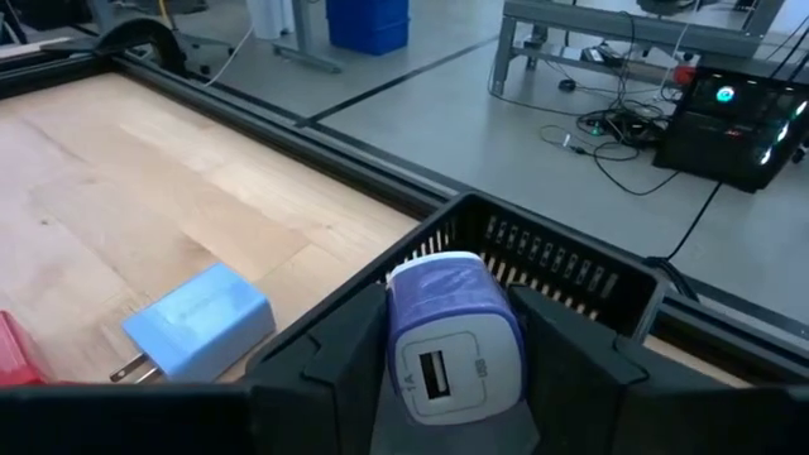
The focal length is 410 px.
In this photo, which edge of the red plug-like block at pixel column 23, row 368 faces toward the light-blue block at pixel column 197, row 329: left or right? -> Right
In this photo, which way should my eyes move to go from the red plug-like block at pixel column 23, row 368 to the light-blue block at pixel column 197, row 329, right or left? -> Right
